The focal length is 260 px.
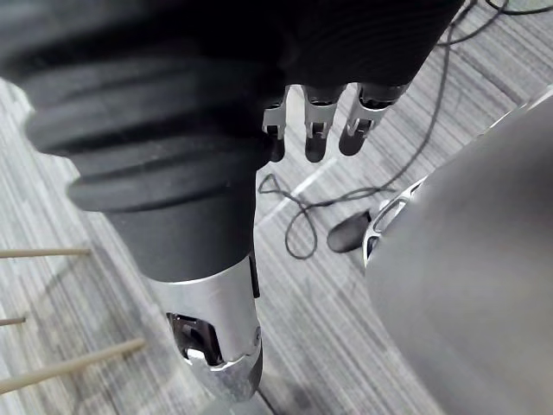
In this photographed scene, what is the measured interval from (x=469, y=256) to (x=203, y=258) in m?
0.11

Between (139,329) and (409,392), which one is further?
(139,329)

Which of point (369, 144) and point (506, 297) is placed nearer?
point (506, 297)

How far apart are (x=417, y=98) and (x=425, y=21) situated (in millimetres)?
605

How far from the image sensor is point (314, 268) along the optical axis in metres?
0.61

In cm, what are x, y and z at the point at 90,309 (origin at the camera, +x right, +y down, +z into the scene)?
(-56.5, 29.2, 82.1)

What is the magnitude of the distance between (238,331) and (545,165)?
0.12 meters

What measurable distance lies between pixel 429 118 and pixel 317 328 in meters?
0.51

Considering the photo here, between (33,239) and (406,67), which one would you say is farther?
(33,239)

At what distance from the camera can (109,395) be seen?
756 mm

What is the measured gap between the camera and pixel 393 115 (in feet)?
1.89

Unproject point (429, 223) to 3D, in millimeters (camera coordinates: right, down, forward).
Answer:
(80, 3, 129)

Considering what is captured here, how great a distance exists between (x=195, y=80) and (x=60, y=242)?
1124 mm

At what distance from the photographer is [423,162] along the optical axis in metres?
0.54

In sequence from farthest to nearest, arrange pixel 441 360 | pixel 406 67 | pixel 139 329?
pixel 139 329
pixel 441 360
pixel 406 67

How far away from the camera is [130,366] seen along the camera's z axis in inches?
29.33

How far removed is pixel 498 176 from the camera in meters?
0.10

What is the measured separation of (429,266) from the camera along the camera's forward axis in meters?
0.13

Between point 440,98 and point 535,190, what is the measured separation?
57.4 cm

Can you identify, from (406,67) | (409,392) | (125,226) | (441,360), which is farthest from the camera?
(409,392)

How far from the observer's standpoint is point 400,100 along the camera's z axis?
0.57 m

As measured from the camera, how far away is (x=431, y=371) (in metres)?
0.14

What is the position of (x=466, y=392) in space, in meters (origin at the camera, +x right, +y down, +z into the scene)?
(0.089, 0.079, 0.115)
